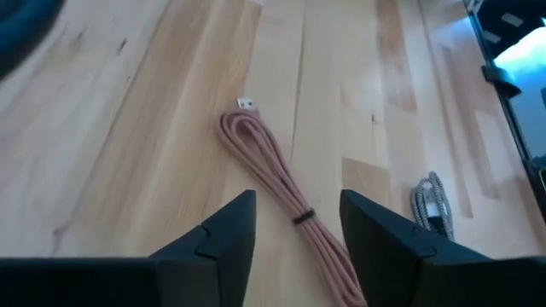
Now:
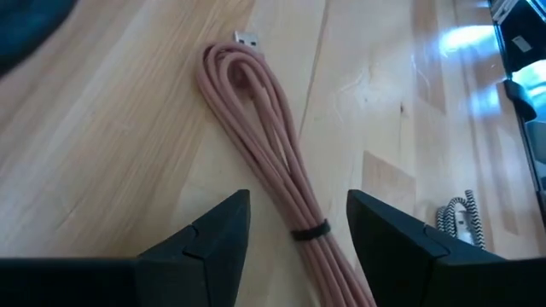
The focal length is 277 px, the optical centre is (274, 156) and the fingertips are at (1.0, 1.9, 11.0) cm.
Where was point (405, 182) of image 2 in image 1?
[380, 174]
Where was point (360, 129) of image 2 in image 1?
[338, 141]
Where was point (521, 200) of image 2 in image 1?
[504, 169]
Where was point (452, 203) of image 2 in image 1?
[421, 183]
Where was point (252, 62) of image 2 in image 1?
[251, 120]
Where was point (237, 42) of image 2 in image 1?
[240, 107]
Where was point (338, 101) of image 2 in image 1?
[318, 124]
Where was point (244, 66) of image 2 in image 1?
[246, 123]
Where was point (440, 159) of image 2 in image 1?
[413, 149]
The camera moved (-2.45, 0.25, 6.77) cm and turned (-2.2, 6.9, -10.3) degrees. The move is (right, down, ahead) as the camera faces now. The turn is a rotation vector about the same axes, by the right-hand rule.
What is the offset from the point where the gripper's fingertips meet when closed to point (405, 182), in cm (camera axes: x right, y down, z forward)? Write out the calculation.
In image 1: (380, 174)
Lens distortion: small
Without the rotation = (380, 174) rotated by (2.2, -6.9, 10.3) degrees = (339, 178)
Shift in x = 339 − 405 = -66 px
Pixels from centre = 339 − 274 = 65 px
Depth = (focal length × move right − pixels from centre × move ahead) ÷ shift = (277 × (-2.45) − 65 × 6.77) ÷ (-66) = (-678.65 − 440.05) ÷ (-66) = -1118.7 ÷ (-66) = 16.9 cm
Right of the camera = (x − centre x) × depth ÷ focal length = (405 − 274) × 16.9 ÷ 277 = 8.0 cm
Down from the camera = (y − centre y) × depth ÷ focal length = (182 − 156) × 16.9 ÷ 277 = 1.6 cm
Offset = (right, down, depth) − fingertips = (8.0, 1.6, 16.9) − (1.0, 1.9, 11.0) = (7.0, -0.3, 5.9) cm
Would the fingertips close on that exact spot? no
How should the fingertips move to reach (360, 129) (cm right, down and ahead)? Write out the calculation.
In image 1: (338, 141)
Lens distortion: small
Without the rotation = (338, 141) rotated by (2.2, -6.9, 10.3) degrees = (306, 139)
Shift in x = 306 − 360 = -54 px
Pixels from centre = 306 − 274 = 32 px
Depth = (focal length × move right − pixels from centre × move ahead) ÷ shift = (277 × (-2.45) − 32 × 6.77) ÷ (-54) = (-678.65 − 216.64) ÷ (-54) = -895.29 ÷ (-54) = 16.6 cm
Right of the camera = (x − centre x) × depth ÷ focal length = (360 − 274) × 16.6 ÷ 277 = 5.2 cm
Down from the camera = (y − centre y) × depth ÷ focal length = (129 − 156) × 16.6 ÷ 277 = -1.6 cm
Offset = (right, down, depth) − fingertips = (5.2, -1.6, 16.6) − (1.0, 1.9, 11.0) = (4.2, -3.5, 5.6) cm
Would the fingertips close on that exact spot? no
